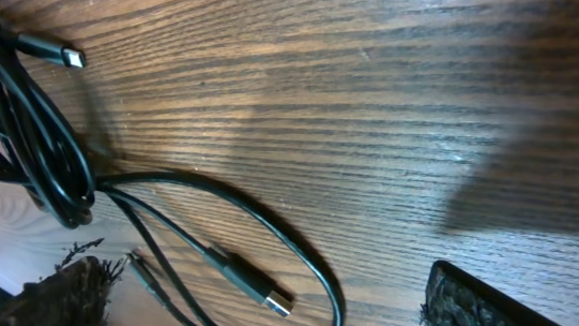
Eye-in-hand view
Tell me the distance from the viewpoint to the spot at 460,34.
Roughly 7.8 centimetres.
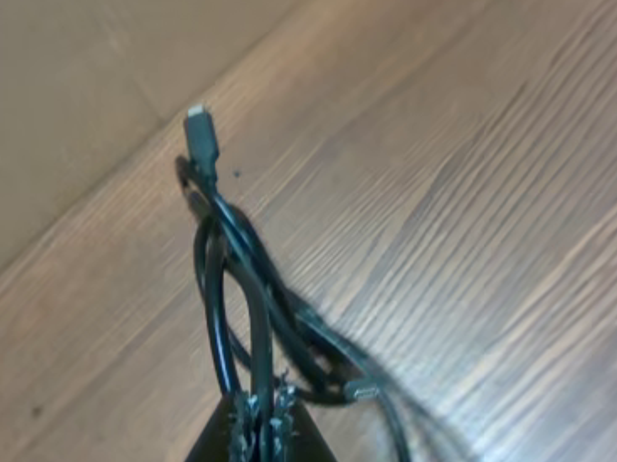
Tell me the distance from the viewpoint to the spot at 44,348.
Roughly 46.4 centimetres.
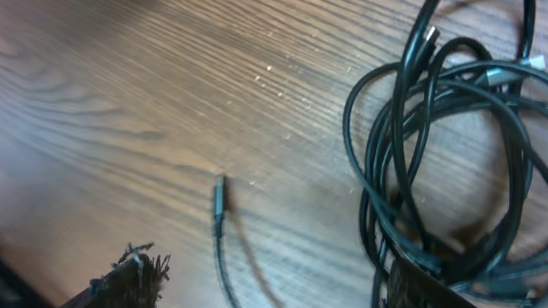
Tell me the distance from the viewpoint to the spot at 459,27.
Roughly 18.4 centimetres.
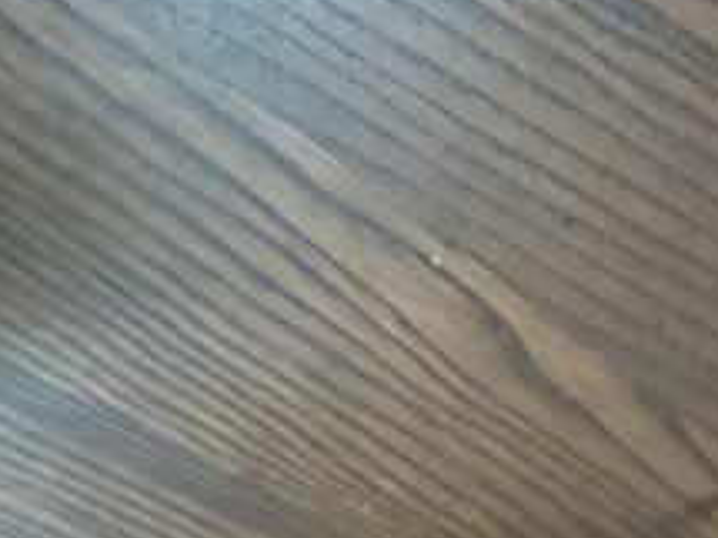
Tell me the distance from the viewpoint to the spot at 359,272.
Roughly 24.7 centimetres.
